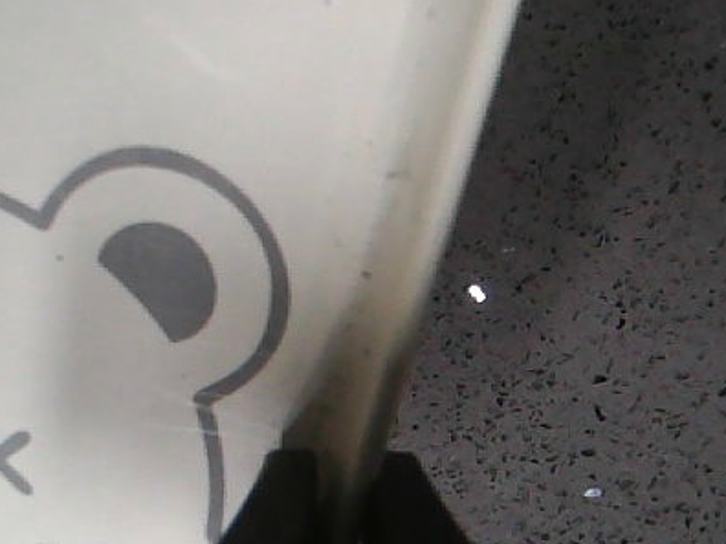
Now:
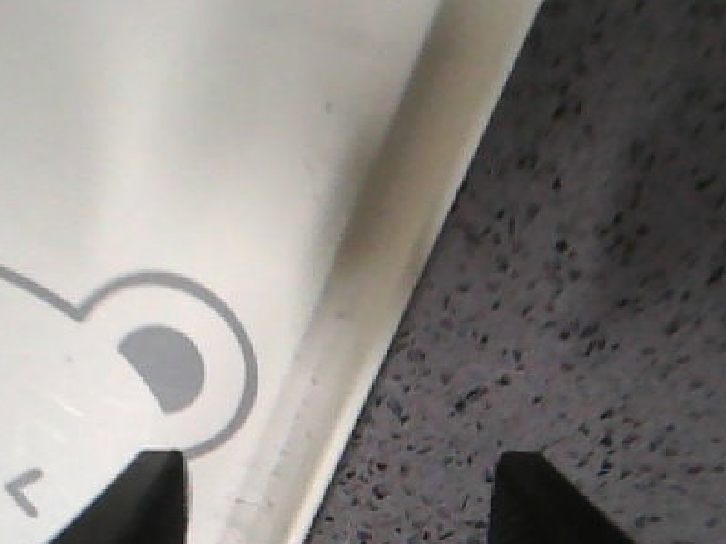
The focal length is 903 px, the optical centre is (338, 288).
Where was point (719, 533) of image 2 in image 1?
[705, 368]
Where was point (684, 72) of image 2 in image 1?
[636, 66]
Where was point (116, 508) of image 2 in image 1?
on the gripper
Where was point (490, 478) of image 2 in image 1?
on the gripper
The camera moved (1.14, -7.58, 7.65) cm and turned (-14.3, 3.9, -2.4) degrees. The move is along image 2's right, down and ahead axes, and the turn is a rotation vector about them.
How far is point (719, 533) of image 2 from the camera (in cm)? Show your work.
Match in image 1: (705, 368)
Lens distortion: small
With the camera's turn undone = (705, 368) rotated by (14.3, -3.9, 2.4) degrees = (638, 156)
Shift in y = 156 - 533 = -377 px
Pixels from centre = 156 - 288 = -132 px
Depth = (focal length * move down - pixels from centre * move ahead) / shift = (903 * (-7.58) - (-132) * 7.65) / (-377) = (-6844.74 - (-1009.8)) / (-377) = -5834.94 / (-377) = 15.5 cm
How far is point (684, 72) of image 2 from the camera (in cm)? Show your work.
Match in image 1: (636, 66)
Lens distortion: small
With the camera's turn undone = (636, 66) rotated by (14.3, -3.9, 2.4) degrees = (609, -173)
Shift in y = -173 - 72 = -245 px
Pixels from centre = -173 - 288 = -461 px
Depth = (focal length * move down - pixels from centre * move ahead) / shift = (903 * (-7.58) - (-461) * 7.65) / (-245) = (-6844.74 - (-3526.65)) / (-245) = -3318.09 / (-245) = 13.5 cm
